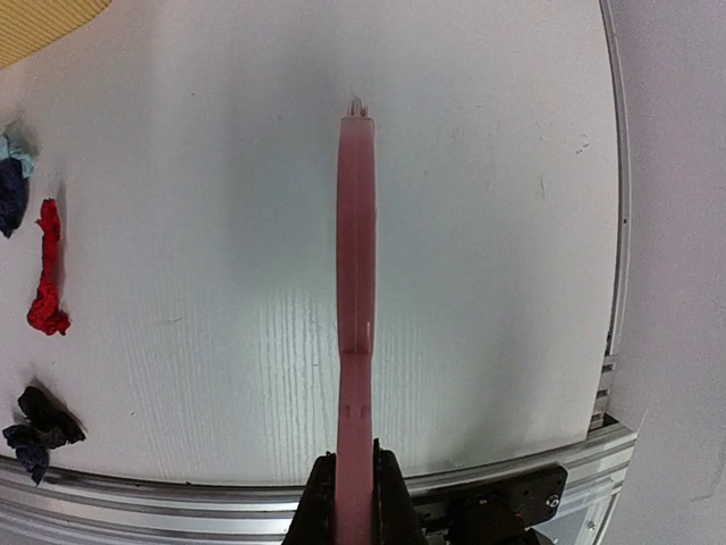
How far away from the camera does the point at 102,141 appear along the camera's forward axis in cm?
23.5

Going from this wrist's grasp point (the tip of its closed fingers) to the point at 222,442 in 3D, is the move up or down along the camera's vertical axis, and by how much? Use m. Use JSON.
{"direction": "down", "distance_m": 0.083}

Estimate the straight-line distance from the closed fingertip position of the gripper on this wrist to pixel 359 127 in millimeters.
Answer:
98

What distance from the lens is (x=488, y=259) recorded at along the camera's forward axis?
0.288m

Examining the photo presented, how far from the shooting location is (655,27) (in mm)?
239

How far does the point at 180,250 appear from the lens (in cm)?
25.6

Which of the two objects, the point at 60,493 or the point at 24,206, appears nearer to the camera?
the point at 24,206

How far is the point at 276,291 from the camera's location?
0.884 ft

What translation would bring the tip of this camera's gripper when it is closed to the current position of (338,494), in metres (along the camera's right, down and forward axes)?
(-0.003, -0.006, -0.021)

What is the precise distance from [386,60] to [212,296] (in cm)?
21.2

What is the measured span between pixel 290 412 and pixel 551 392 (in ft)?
0.764

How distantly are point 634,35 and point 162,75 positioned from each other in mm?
426

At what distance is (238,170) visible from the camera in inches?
10.01

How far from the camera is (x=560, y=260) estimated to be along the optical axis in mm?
298

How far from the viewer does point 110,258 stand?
0.815 feet

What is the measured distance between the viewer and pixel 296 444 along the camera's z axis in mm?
288

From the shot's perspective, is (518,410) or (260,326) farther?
(518,410)

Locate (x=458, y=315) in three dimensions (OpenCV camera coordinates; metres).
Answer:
(0.080, 0.032, 0.291)

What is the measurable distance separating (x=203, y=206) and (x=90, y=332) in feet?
0.447

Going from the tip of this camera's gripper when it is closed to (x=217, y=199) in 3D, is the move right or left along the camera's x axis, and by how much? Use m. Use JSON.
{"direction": "left", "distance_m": 0.094}

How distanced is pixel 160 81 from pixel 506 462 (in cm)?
43.5

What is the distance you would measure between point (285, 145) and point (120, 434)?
0.875 feet

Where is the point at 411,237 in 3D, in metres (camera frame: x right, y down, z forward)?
(0.040, -0.025, 0.278)

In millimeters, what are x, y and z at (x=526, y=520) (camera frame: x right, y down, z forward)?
(137, 197, 247)

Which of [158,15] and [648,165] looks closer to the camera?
[158,15]
